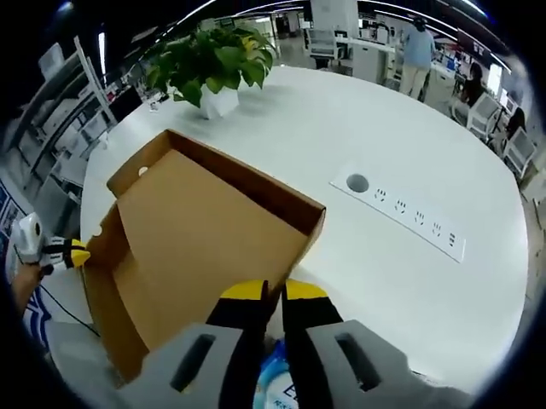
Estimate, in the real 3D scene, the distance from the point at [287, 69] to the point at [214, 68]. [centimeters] Somewhere around 54.4 centimeters.
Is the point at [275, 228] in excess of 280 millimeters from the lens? No
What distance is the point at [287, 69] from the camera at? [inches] Looks like 27.9 inches.
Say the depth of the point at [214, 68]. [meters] Estimated at 0.332 meters.
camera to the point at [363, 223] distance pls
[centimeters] The camera is 24.4 centimeters from the point at [363, 223].
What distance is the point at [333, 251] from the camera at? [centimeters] Depth: 22.9 centimeters.
